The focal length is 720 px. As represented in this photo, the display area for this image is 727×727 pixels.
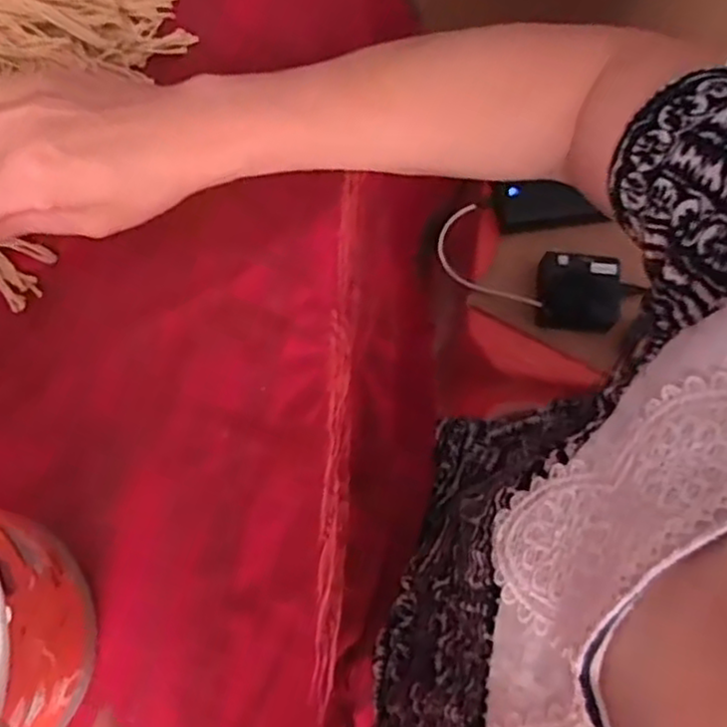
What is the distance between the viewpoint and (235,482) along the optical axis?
0.379 m

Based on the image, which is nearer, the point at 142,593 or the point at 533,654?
the point at 533,654

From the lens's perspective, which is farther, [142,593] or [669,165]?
[142,593]

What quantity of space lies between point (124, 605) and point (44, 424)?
0.105 m

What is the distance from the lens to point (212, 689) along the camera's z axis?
1.151 feet

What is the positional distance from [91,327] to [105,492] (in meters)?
0.091

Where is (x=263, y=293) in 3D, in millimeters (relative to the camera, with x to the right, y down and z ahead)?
(-57, -40, 407)

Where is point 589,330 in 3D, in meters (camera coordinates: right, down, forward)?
(0.234, -0.035, 0.747)

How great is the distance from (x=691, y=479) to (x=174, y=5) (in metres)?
0.406

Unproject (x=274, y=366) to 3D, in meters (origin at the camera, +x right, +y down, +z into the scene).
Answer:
(-0.049, 0.002, 0.394)

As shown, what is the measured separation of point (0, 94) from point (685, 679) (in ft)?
1.211

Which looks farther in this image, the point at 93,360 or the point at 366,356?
the point at 366,356

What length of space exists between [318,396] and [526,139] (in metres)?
0.173

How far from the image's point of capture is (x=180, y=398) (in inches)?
15.14

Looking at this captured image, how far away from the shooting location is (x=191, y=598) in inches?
14.19

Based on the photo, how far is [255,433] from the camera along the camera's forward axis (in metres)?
0.387

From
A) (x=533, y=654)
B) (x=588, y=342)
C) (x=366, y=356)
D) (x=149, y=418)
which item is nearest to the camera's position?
(x=533, y=654)

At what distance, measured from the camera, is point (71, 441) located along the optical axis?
1.250 feet

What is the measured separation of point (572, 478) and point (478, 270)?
523mm

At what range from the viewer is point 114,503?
0.371 meters

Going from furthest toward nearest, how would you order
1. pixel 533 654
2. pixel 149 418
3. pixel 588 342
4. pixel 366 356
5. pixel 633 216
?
pixel 588 342 → pixel 366 356 → pixel 149 418 → pixel 633 216 → pixel 533 654

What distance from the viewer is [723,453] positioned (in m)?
0.254

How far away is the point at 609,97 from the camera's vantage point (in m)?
0.350
